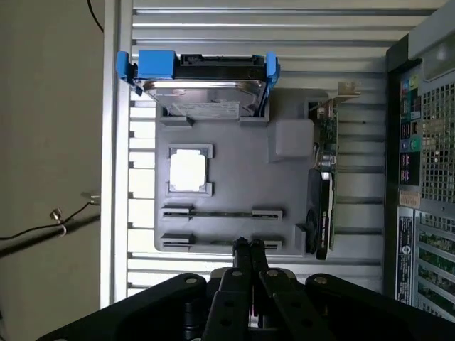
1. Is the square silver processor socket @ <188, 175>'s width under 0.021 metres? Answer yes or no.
no
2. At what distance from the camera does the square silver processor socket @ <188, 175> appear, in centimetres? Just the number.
33.7
